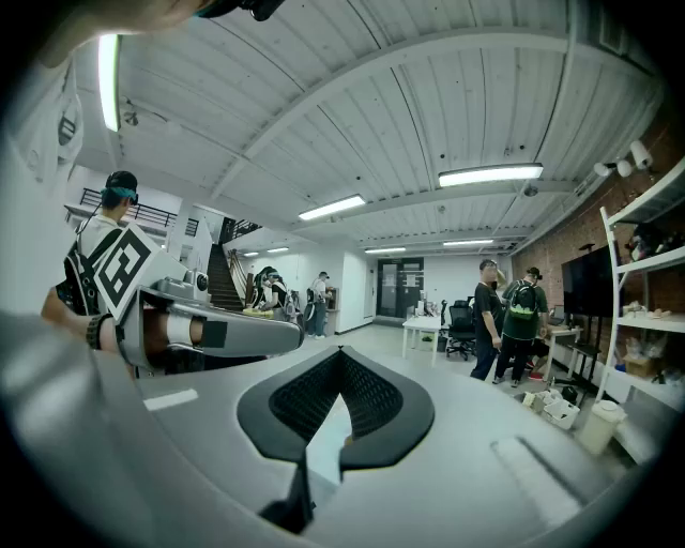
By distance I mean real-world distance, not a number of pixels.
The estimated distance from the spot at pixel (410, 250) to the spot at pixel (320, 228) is 9.7ft.
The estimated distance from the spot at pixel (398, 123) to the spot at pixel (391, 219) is 7.4ft.
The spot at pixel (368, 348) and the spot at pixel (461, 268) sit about 13.5ft from each other.
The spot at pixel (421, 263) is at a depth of 18.1ft.
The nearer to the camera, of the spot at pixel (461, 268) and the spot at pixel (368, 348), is the spot at pixel (368, 348).
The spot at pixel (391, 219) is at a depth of 11.2ft.
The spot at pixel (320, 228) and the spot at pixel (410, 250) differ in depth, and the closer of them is the spot at pixel (320, 228).
